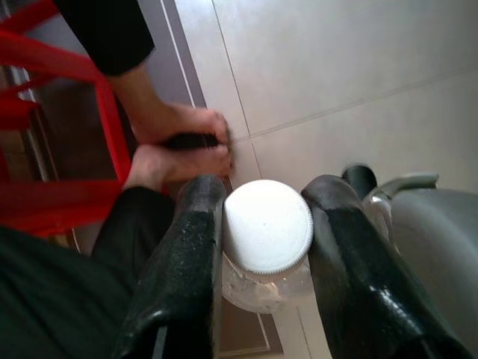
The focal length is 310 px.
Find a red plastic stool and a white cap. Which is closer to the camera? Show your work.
Red plastic stool: pixel (57, 212), depth: about 45.9 cm
White cap: pixel (267, 229), depth: about 8.4 cm
Comparison: 8.4 < 45.9
Closer: white cap
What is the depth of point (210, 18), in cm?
66.1
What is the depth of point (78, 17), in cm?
41.4
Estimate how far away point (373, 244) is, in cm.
6.3
